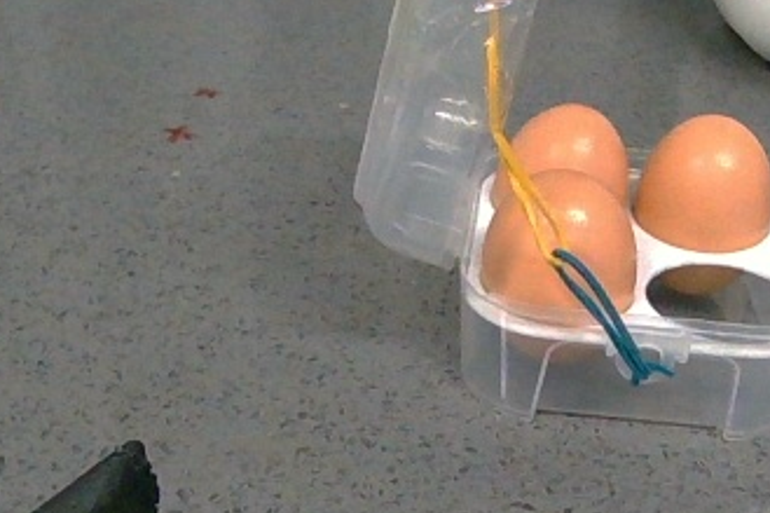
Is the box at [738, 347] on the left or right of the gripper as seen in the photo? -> right
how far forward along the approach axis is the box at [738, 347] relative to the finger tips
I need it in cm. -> 12.0cm
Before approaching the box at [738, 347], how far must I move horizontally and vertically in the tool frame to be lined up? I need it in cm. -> right 6.4cm; down 6.4cm
